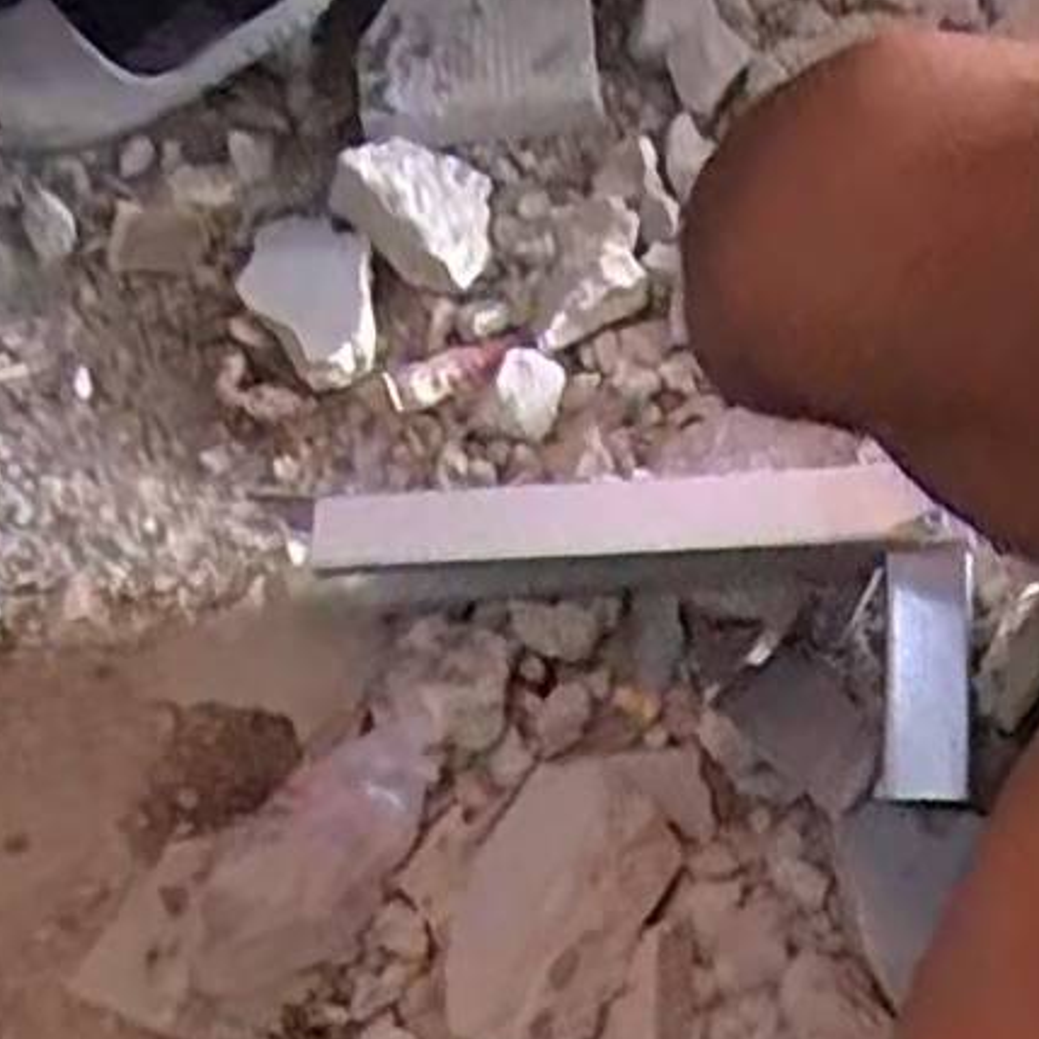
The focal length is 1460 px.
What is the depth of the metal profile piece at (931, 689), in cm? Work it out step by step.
Opposite edges: (928, 543), (924, 806)
True size ≈ 10.9 cm
Size in pixels = √((928 − 924)² + (806 − 543)²) = 263 px
Depth = focal length × true size / size in pixels = 1460 × 10.9 / 263 = 60.5 cm
